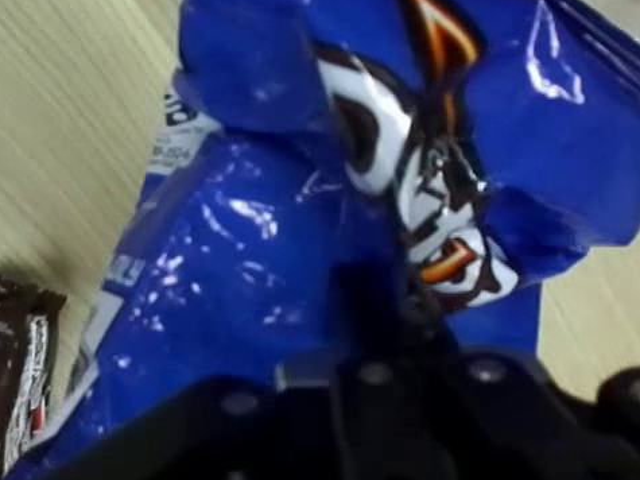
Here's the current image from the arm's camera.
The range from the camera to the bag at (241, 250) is 0.161 meters.
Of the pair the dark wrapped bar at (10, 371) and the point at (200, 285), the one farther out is the dark wrapped bar at (10, 371).
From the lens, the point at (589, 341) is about 0.462 meters away.
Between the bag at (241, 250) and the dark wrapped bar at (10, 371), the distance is 0.260 meters.
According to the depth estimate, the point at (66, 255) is 0.388 meters from the camera.
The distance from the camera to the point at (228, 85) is 0.157 meters.
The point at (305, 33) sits 0.146 meters from the camera.
